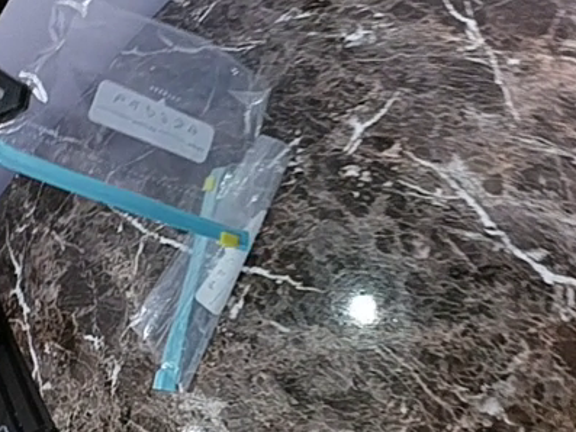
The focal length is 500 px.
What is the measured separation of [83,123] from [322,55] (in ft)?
0.83

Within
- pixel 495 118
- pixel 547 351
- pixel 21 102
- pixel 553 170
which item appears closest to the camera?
pixel 547 351

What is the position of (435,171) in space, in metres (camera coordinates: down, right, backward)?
(-0.031, 0.105, -0.343)

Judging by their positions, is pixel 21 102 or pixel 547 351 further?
pixel 21 102

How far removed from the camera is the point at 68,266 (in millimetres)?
487

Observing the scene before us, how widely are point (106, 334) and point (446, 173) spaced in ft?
1.02

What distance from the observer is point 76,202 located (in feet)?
1.77

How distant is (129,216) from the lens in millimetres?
478

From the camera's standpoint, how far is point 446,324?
28.6cm

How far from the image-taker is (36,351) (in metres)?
0.44

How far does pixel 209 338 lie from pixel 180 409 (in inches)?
2.27

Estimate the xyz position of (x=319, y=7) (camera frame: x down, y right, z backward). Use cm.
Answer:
(-22.7, 3.6, -51.2)

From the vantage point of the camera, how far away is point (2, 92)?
0.28m

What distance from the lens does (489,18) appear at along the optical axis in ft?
1.28

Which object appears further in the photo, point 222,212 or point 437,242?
point 222,212

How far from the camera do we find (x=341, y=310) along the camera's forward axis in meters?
0.32

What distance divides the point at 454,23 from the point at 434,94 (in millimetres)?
87

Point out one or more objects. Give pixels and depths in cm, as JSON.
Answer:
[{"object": "blue zip", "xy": [106, 192], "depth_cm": 28.5}, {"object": "marble table", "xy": [363, 309], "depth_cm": 31.7}]
